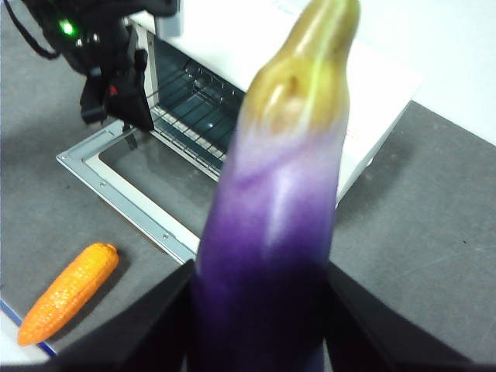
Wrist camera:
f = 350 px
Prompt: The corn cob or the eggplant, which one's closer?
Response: the eggplant

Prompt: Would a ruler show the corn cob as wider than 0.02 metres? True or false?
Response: true

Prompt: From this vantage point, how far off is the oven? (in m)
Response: 0.440 metres

